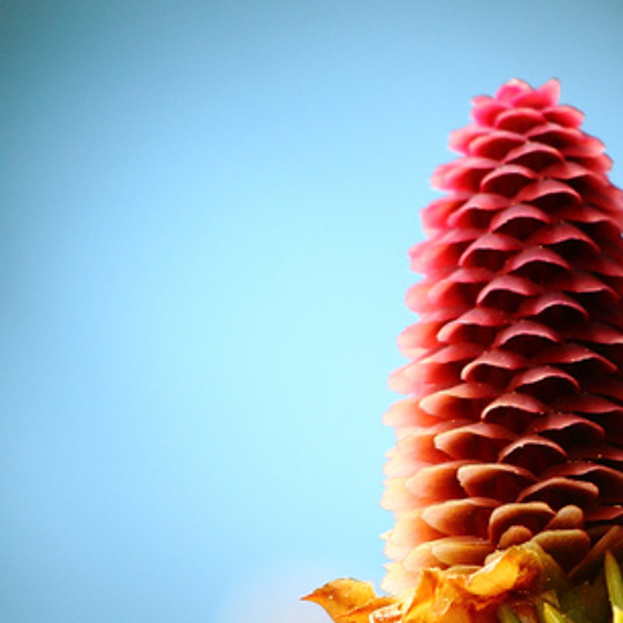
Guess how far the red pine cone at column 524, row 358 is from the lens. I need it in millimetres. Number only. 230
